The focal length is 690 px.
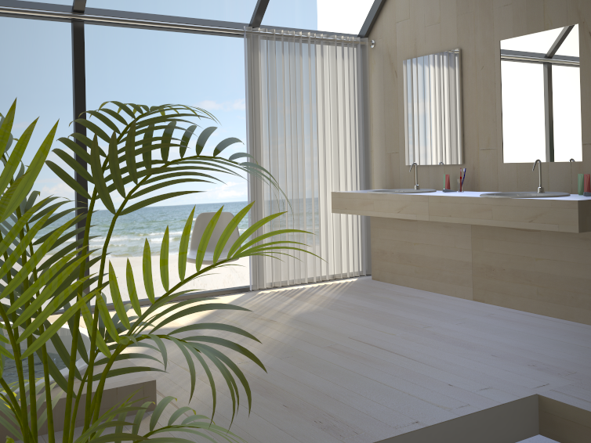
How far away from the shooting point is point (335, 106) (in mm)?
5823

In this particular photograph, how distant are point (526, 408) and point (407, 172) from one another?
2996 millimetres

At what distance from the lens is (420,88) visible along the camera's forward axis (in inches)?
215

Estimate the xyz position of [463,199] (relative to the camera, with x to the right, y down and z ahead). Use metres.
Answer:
(1.08, -0.14, 4.43)

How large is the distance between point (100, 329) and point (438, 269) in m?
4.01

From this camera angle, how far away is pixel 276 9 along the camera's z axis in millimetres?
15748

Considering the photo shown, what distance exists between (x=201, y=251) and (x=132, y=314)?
12.4ft

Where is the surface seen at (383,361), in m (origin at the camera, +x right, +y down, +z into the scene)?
(0.45, 0.70, 3.56)

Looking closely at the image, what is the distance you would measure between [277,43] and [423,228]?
1.89m

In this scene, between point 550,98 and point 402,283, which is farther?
point 402,283

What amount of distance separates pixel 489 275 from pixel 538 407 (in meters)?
1.90

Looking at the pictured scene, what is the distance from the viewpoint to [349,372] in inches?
134

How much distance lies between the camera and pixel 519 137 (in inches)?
184

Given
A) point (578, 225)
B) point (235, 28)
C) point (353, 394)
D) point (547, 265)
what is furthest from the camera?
point (235, 28)

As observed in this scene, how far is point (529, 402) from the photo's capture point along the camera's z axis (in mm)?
2961

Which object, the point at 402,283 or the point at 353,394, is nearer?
the point at 353,394

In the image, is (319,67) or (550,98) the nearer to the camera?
(550,98)

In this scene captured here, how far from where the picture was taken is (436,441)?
2702 mm

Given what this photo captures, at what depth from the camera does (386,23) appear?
5.81m

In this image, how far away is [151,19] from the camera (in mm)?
5067

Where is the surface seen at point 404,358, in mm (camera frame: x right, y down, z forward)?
(557, 697, 3606)

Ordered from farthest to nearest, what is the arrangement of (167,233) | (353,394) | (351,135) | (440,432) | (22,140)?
1. (351,135)
2. (353,394)
3. (440,432)
4. (167,233)
5. (22,140)

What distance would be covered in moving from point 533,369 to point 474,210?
1281 millimetres
